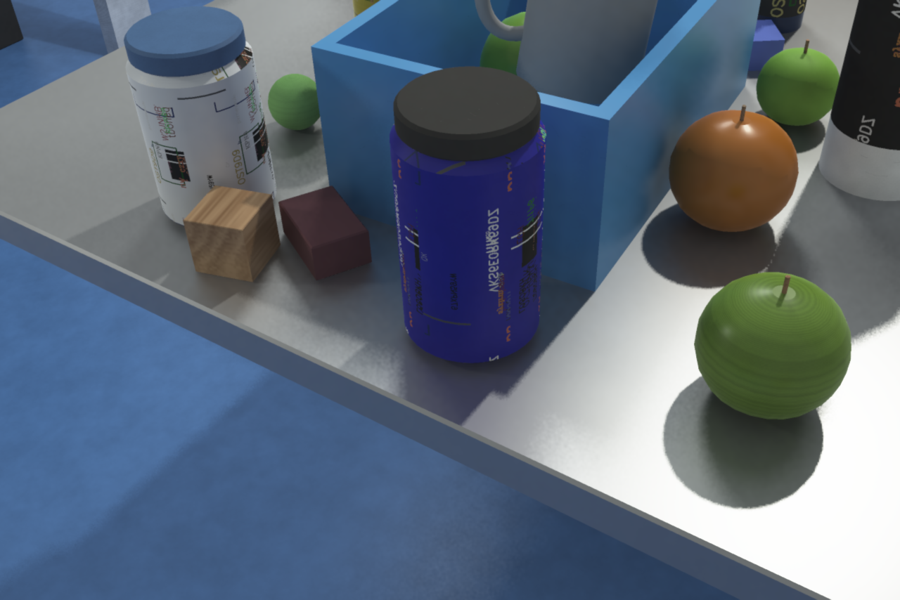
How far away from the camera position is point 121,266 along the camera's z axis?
25.09 inches

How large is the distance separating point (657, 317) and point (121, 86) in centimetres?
51.3

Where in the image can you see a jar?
(469, 211)

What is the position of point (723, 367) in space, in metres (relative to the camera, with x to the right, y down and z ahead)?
(0.137, 0.034, 0.487)

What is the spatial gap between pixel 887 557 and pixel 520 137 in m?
0.26

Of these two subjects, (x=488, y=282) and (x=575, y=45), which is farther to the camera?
(x=575, y=45)

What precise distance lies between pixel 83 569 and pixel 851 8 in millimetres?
1237

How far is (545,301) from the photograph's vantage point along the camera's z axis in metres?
0.60

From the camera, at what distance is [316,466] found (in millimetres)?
1556

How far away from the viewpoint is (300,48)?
877 mm

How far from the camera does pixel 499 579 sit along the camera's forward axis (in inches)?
54.56

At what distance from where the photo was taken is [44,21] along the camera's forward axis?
291.9 cm

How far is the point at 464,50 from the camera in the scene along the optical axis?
759 mm

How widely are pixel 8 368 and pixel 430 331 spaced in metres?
1.45

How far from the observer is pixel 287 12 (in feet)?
3.08

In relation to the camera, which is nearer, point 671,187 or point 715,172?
point 715,172

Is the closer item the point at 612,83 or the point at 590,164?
the point at 590,164

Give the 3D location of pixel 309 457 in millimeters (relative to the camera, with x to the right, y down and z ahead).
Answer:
(-227, 254, 1571)
